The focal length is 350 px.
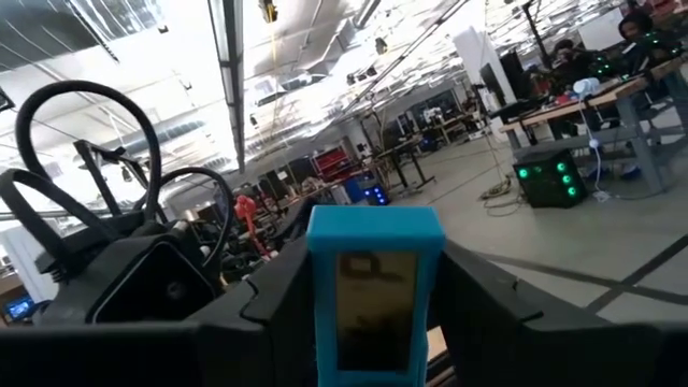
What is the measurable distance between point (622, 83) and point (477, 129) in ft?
10.991

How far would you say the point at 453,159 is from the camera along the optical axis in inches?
244.75

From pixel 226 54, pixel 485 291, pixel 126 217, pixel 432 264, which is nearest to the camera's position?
pixel 485 291

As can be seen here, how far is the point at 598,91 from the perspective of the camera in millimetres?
2670

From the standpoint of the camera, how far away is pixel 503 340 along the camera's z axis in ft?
0.211

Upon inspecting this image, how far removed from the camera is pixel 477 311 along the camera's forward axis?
0.073 meters

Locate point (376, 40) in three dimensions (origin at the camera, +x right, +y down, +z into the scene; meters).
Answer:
(0.504, -2.211, 5.091)

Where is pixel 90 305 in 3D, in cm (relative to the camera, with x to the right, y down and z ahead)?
(-9.2, 4.2, 12.7)

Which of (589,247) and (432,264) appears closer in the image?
(432,264)

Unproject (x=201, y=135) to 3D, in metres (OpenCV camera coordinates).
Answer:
(-1.954, -0.770, 4.833)

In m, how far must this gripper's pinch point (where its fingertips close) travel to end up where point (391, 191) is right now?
6.004

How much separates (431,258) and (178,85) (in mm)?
4562

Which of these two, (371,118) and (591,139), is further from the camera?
(371,118)

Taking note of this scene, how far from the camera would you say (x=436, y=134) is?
19.301 ft

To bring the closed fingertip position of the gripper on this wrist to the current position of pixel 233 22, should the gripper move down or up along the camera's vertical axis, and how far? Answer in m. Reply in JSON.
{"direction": "up", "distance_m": 1.095}

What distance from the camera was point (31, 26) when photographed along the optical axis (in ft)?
6.586

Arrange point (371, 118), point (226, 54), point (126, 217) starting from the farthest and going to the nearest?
1. point (371, 118)
2. point (226, 54)
3. point (126, 217)

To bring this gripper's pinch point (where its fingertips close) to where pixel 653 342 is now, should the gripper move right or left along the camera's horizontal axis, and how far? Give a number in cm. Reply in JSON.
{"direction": "right", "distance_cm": 2.2}

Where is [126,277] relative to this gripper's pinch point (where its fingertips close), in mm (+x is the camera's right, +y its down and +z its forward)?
(-97, 16, 30)

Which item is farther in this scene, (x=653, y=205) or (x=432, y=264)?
(x=653, y=205)

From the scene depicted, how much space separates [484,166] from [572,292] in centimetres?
378.1

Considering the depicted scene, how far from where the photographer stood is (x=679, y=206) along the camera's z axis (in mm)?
2297

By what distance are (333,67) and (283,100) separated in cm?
92.2

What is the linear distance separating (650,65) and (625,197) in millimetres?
1045

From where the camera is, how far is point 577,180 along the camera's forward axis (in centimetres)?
306.6

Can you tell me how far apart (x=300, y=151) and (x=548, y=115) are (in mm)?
3589

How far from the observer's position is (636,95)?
2.641 m
